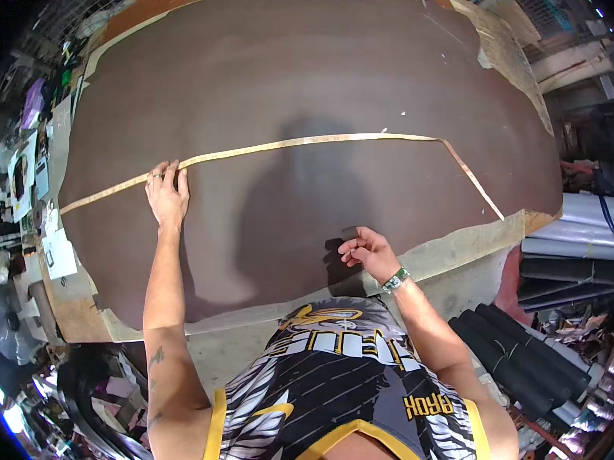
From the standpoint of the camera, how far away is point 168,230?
16.98 inches

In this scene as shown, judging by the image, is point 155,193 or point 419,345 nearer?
point 419,345

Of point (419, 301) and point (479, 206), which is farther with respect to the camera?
point (479, 206)

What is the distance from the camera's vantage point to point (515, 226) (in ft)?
2.016

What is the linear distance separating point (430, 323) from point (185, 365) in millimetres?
408

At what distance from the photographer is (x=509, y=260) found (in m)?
1.649

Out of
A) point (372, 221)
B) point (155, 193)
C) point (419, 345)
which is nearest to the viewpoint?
point (419, 345)

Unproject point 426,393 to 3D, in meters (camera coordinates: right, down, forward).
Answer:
(0.127, 0.175, 0.183)

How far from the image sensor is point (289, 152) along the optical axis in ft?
1.681

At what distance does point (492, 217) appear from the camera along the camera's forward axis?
23.50 inches

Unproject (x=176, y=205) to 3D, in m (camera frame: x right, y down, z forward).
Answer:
(-0.272, -0.053, 0.438)

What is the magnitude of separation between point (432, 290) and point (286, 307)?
54.05 inches

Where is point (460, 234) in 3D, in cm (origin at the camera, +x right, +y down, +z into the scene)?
(44.6, 1.0, 58.6)

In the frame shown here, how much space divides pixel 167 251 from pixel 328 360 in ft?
1.209

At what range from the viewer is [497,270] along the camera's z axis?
5.329ft

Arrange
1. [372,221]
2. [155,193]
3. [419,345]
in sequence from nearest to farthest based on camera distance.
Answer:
1. [419,345]
2. [155,193]
3. [372,221]

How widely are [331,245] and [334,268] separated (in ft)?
0.183

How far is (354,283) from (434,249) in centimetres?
24.5

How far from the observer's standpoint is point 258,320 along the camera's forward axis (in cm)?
54.0

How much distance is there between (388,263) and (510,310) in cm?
241.7

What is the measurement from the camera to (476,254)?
0.603 m

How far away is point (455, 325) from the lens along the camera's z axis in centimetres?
159.0
